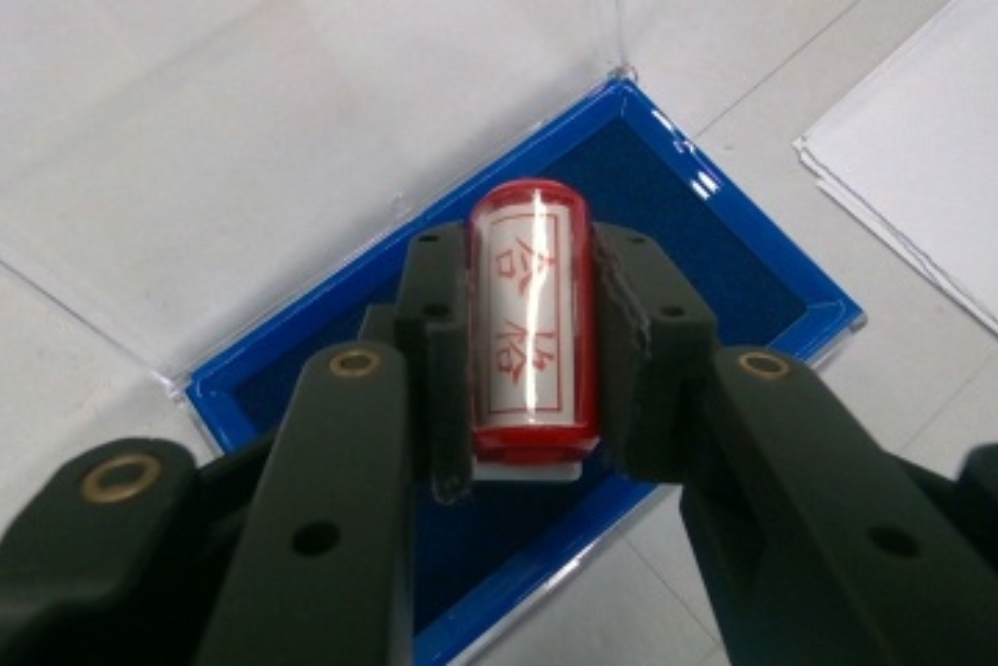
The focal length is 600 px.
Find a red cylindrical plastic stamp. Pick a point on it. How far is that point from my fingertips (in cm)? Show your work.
Where the fingertips would meet: at (511, 307), depth ≈ 10.8 cm
Red cylindrical plastic stamp: at (530, 334), depth ≈ 10.0 cm
Forward = object depth - fingertip depth = 10.0 - 10.8 = -0.8 cm
Right of the fingertips ≈ 0.3 cm
Down from the fingertips ≈ 0.5 cm
Total distance = sqrt(forward^2 + right^2 + down^2) = sqrt((-0.8)^2 + 0.3^2 + 0.5^2) = 1.0 cm
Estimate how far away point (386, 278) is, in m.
0.144
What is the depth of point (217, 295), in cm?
15.9
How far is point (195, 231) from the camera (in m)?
0.164
